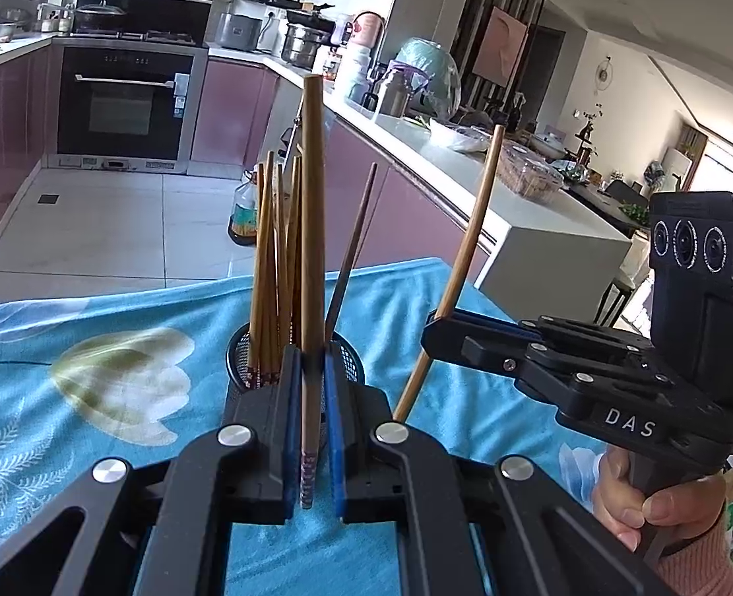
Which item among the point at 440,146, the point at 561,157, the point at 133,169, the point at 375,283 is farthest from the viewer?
the point at 561,157

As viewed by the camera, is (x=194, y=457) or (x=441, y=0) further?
(x=441, y=0)

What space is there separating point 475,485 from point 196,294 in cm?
36.7

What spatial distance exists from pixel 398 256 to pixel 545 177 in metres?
0.413

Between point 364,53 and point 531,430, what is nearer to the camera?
point 531,430

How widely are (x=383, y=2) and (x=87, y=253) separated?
170.3 centimetres

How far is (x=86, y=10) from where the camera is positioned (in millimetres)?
1394

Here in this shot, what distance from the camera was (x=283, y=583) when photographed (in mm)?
214

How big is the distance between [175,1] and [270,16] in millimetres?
666

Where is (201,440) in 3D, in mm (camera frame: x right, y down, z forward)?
(-33, 30, 75)

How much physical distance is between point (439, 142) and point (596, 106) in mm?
4201

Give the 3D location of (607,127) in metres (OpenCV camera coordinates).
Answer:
(2.974, -1.888, 3.927)

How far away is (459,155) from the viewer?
40.28 inches

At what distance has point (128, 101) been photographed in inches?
68.30

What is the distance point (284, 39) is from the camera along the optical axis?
1.948 meters

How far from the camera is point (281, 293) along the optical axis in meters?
0.255

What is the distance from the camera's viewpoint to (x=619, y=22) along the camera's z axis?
111.91 inches

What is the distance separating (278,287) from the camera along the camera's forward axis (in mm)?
255

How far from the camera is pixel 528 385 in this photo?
153 mm

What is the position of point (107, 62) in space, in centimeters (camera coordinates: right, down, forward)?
(-132.2, -121.2, 153.2)

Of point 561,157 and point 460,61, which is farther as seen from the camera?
point 460,61

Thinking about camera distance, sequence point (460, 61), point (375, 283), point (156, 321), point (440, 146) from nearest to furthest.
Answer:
point (156, 321), point (375, 283), point (440, 146), point (460, 61)

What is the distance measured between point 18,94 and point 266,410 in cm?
195.3
